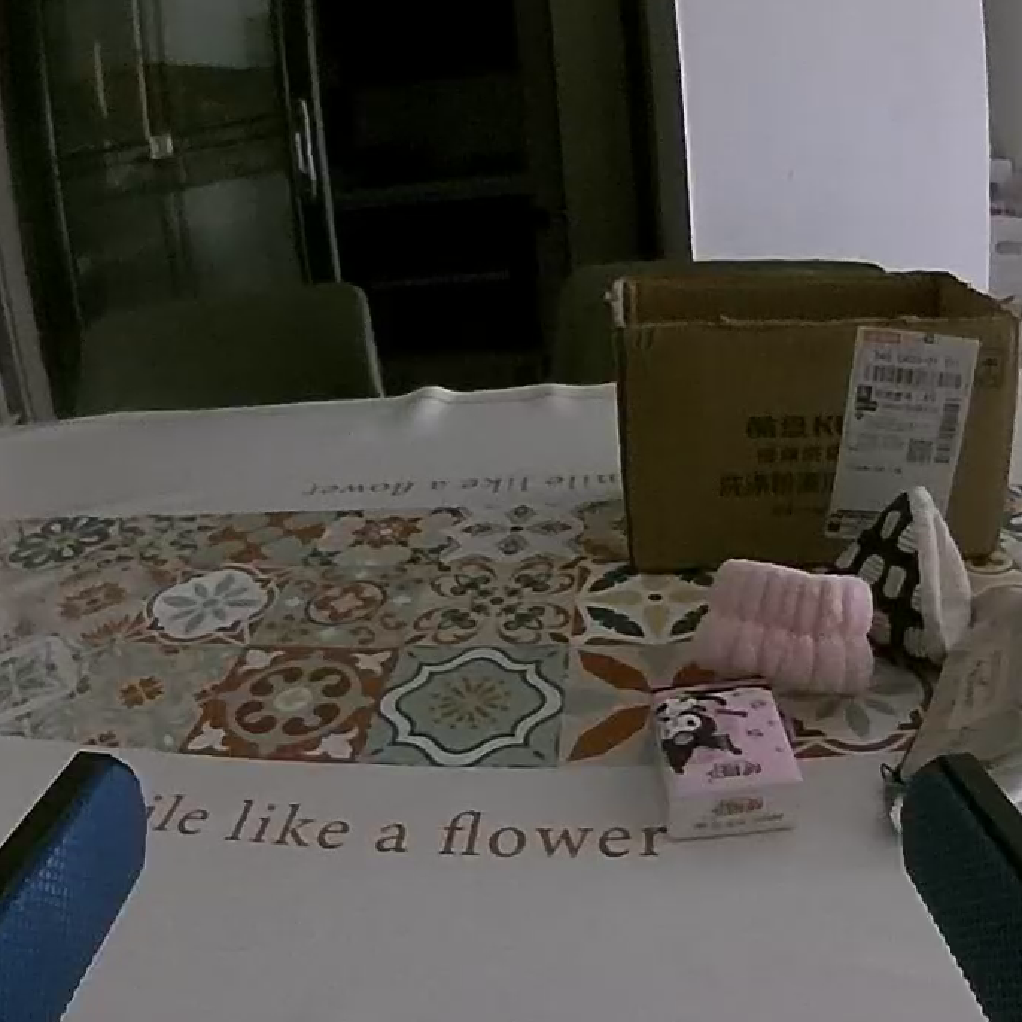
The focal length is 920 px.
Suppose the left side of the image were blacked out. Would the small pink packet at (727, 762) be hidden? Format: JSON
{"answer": "no"}
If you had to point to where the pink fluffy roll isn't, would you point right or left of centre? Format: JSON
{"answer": "left"}
